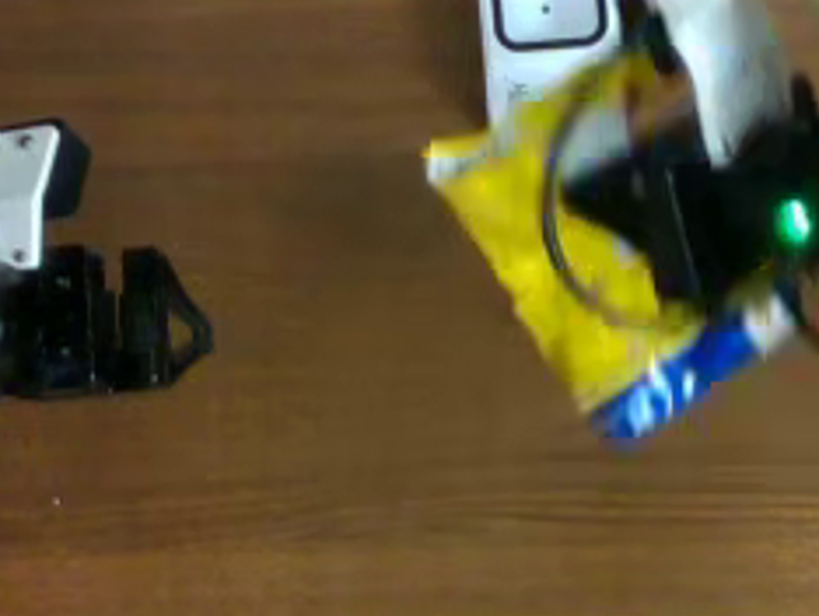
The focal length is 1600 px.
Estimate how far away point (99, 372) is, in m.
0.714
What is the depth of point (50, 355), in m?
0.718
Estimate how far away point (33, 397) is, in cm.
72.8
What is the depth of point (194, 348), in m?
0.780
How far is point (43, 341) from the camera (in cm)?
71.7
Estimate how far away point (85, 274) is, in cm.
71.3
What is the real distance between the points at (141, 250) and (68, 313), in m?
0.046
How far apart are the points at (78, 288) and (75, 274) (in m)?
0.007
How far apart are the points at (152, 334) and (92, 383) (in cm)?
3.5
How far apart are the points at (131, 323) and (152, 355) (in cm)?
1.9
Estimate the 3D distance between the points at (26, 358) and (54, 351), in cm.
1.3
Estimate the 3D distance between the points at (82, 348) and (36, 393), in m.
0.032
